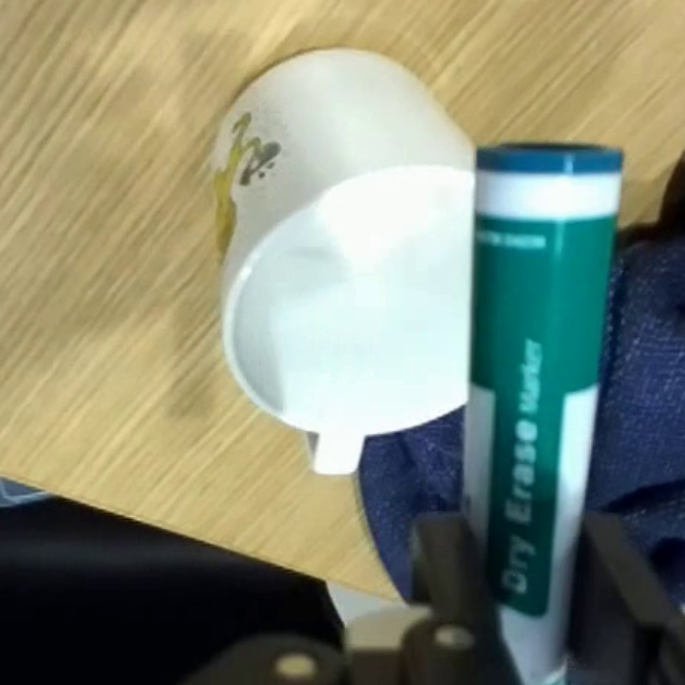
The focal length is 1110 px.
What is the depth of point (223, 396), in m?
0.425
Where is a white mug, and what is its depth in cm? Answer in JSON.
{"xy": [351, 298], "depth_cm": 29.4}
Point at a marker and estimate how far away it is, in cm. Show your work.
Location: (542, 342)
Opposite edges: (464, 419), (594, 432)
Size in pixels = √((594 - 464)² + (432 - 419)²) = 131 px
Actual size ≈ 1.8 cm
Depth = focal length · actual size / size in pixels = 1110 · 1.8 / 131 = 15.3 cm
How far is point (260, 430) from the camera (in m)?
0.444
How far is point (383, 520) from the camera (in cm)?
48.8
